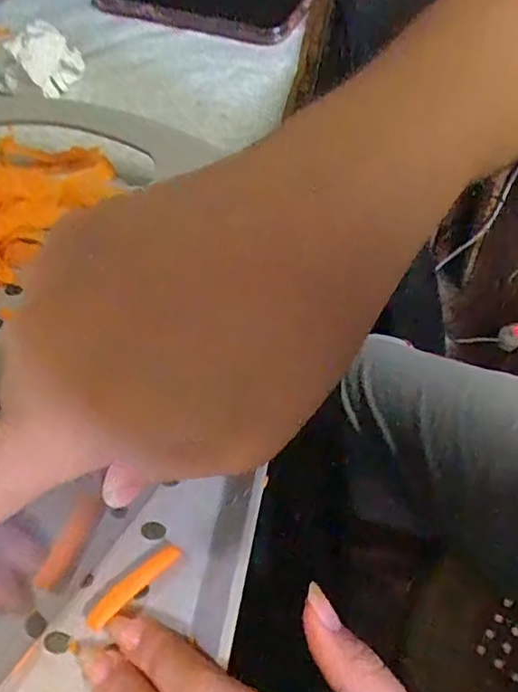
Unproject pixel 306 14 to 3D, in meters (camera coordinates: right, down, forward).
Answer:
(0.035, -0.241, 0.424)

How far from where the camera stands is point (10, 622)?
193 mm

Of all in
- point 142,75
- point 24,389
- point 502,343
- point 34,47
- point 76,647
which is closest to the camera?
point 24,389

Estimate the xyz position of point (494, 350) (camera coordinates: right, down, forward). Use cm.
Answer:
(48.2, 1.0, 115.2)

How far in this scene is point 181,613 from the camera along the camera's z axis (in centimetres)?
19.3

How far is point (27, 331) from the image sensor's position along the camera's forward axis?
133 mm

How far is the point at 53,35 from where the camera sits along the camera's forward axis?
0.363 m

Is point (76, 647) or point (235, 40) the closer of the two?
point (76, 647)

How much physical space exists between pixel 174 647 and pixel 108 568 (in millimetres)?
44

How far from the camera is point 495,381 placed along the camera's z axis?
1.682 ft

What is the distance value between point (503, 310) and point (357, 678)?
1.123 metres

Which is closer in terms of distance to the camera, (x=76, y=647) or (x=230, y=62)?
(x=76, y=647)

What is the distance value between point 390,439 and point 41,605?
38.0 centimetres

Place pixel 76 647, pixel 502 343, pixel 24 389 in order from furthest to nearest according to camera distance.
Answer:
pixel 502 343 > pixel 76 647 > pixel 24 389

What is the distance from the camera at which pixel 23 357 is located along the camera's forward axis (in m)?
0.130

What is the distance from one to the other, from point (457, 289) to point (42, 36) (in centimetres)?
100.2

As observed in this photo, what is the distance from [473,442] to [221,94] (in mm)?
339

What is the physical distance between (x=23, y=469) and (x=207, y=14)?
0.402 m

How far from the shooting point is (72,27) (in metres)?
0.440

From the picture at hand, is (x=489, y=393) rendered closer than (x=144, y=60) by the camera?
No

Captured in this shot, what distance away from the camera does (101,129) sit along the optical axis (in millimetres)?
307

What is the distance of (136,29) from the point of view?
1.416ft

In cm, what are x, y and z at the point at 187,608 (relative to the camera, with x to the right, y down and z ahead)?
(-2.5, 9.1, 19.4)
